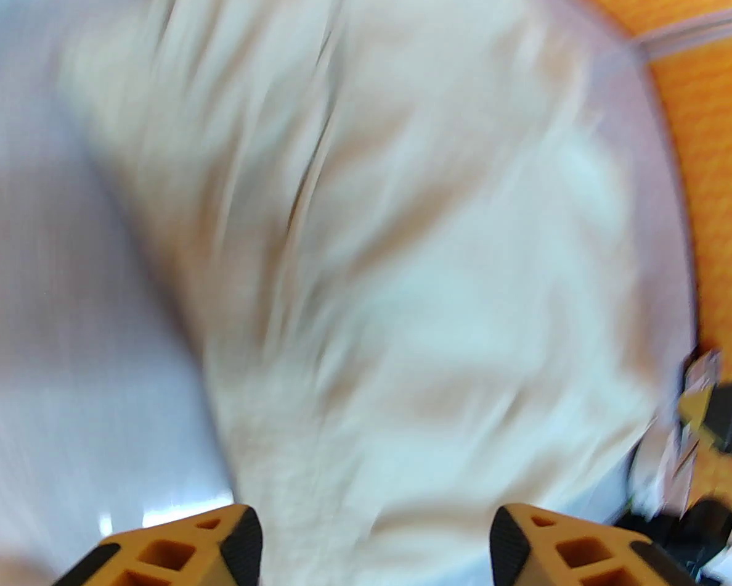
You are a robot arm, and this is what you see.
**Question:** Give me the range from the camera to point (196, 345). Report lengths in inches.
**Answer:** 6.9in

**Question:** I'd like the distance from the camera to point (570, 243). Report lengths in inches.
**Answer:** 12.4in

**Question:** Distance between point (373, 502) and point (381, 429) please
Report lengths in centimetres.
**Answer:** 4.5cm

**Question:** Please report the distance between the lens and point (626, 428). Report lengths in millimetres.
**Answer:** 360mm

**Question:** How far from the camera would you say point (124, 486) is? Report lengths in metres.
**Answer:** 0.150m

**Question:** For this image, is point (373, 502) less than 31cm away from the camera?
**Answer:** Yes

